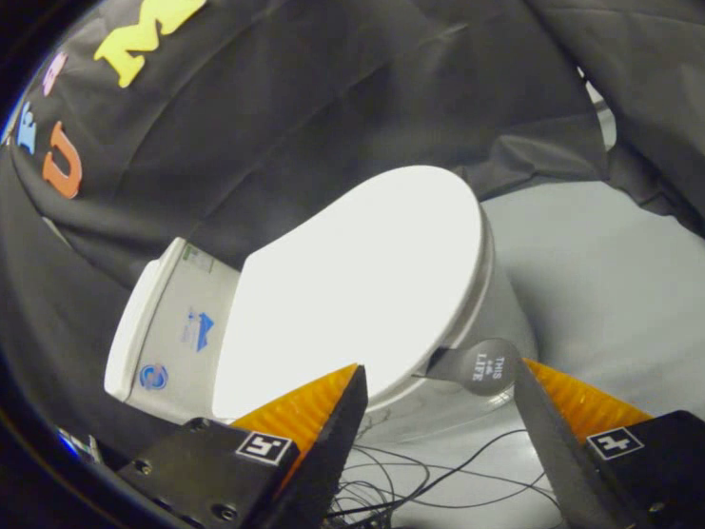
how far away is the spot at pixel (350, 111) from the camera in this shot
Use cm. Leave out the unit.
82.9
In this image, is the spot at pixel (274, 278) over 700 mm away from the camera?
No.
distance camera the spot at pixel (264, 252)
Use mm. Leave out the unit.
576
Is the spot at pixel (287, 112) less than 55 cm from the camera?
No.
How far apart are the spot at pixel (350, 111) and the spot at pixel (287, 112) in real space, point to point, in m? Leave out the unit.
0.197
